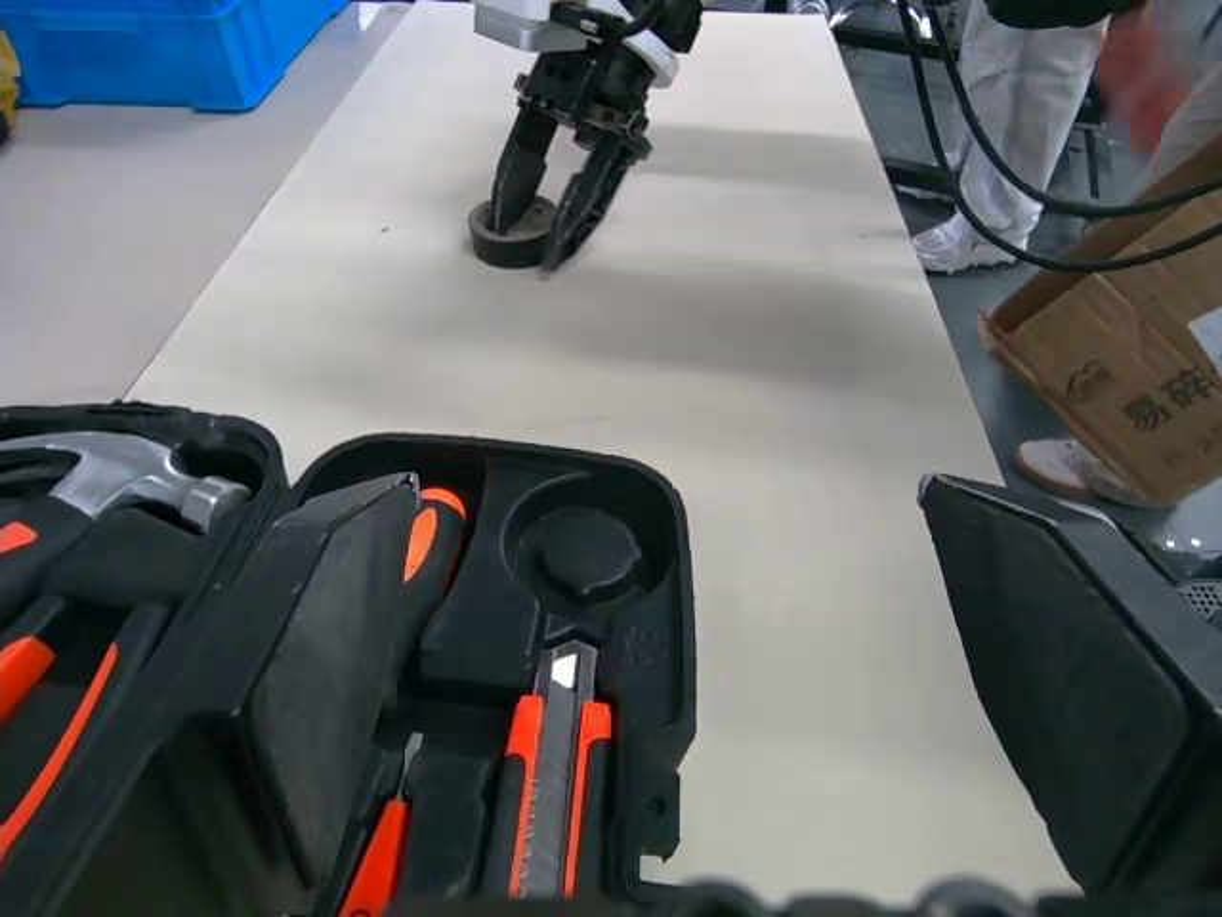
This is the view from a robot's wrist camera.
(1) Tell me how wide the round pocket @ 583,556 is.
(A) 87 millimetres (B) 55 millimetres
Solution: B
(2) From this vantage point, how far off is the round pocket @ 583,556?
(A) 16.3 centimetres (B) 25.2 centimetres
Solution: B
